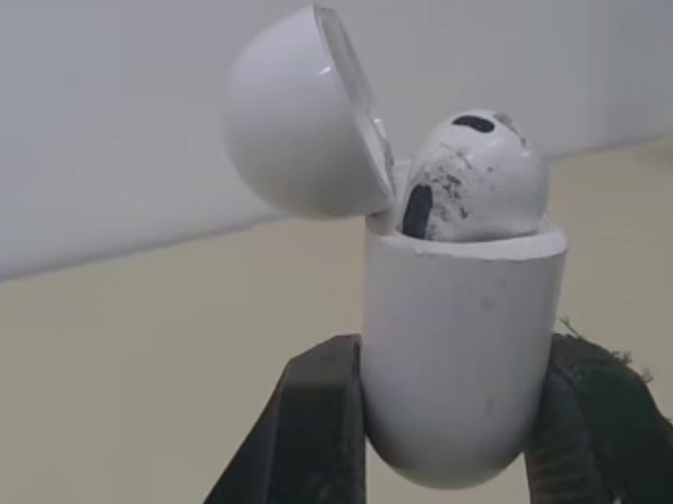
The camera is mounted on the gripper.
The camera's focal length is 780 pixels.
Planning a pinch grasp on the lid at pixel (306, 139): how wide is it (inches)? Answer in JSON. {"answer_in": 0.6}
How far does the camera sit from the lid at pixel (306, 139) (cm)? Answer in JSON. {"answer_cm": 7.1}
